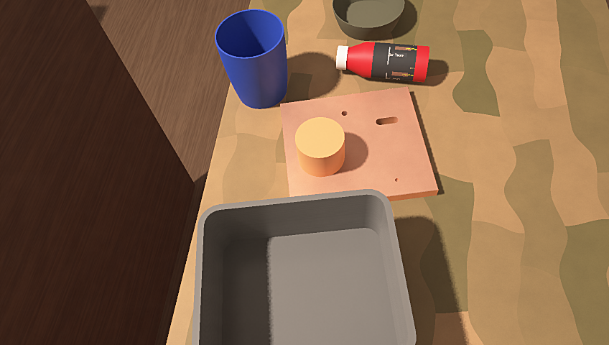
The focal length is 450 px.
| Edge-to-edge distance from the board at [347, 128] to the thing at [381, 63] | 0.4 inches |
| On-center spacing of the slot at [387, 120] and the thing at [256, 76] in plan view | 6.8 inches |
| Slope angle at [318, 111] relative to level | 0° |
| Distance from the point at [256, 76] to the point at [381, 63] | 6.2 inches |
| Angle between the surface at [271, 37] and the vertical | 3° |
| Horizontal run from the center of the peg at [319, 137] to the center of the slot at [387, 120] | 3.7 inches |
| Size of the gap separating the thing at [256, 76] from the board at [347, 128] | 0.4 inches |
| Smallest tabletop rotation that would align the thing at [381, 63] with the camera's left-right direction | 11° |
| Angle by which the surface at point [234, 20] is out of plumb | 1° |
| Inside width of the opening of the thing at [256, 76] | 3.0 inches |
